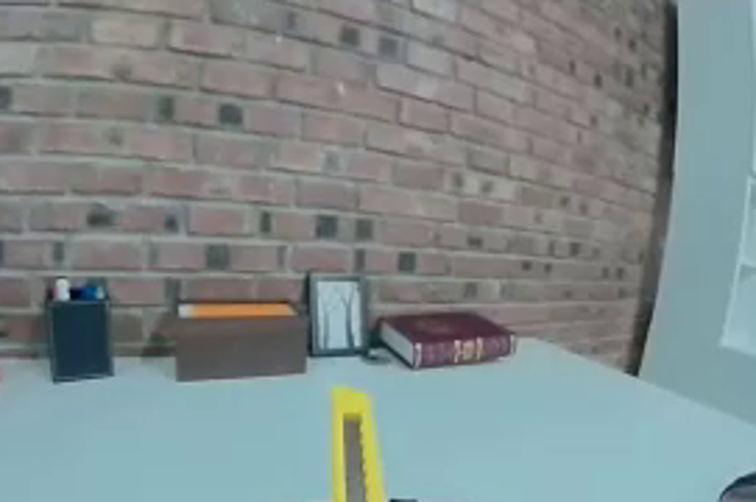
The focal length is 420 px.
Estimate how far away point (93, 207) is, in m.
0.583
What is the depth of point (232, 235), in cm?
69.0
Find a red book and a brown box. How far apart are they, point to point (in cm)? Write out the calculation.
Red book: pixel (431, 338), depth: about 73.5 cm
Brown box: pixel (213, 350), depth: about 58.5 cm
Gap across the image: about 33.5 cm
Depth gap = 73.5 - 58.5 = 15.0 cm
Distance = sqrt(gap across the image^2 + depth gap^2) = sqrt(33.5^2 + 15.0^2) = 36.7 cm
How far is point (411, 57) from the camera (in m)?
0.763
